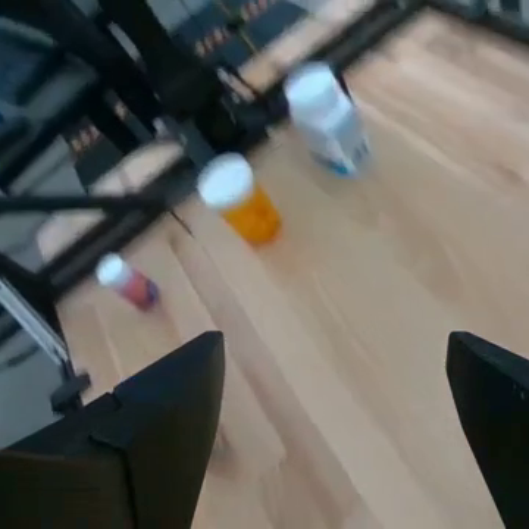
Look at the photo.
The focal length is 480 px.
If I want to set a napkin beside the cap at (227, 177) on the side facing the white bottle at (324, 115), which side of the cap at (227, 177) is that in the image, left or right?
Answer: right
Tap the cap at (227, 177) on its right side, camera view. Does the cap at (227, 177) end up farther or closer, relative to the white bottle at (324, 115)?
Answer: farther
